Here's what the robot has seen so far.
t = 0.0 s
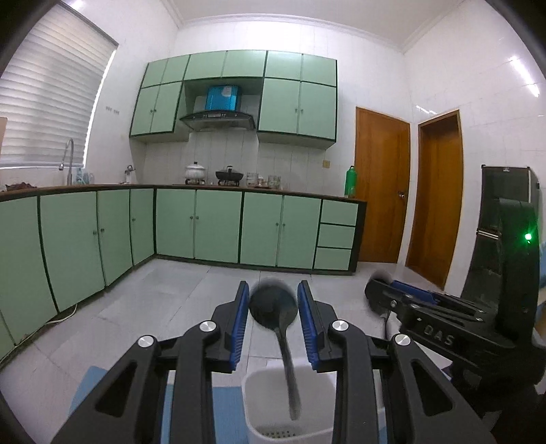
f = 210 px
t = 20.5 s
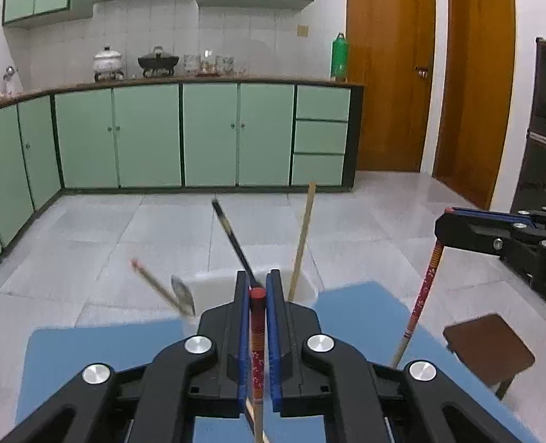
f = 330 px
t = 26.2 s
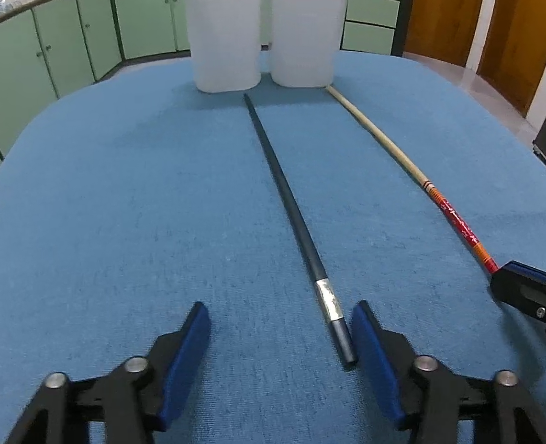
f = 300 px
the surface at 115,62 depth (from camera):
1.7 m
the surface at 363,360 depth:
0.1 m
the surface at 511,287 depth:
0.1 m
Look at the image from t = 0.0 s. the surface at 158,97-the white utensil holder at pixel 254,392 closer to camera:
The white utensil holder at pixel 254,392
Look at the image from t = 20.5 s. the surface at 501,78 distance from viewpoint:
1.9 m
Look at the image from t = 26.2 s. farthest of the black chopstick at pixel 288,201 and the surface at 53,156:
The surface at 53,156
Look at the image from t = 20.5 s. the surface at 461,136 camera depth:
2.5 m
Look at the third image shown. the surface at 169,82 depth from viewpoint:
0.3 m
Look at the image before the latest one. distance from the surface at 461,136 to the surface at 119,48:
2.9 m
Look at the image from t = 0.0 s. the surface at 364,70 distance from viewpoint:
2.0 m
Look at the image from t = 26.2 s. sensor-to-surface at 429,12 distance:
1.8 m
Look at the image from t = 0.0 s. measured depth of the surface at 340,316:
1.3 m
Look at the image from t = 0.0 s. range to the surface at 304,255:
2.0 m
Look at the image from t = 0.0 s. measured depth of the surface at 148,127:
1.8 m
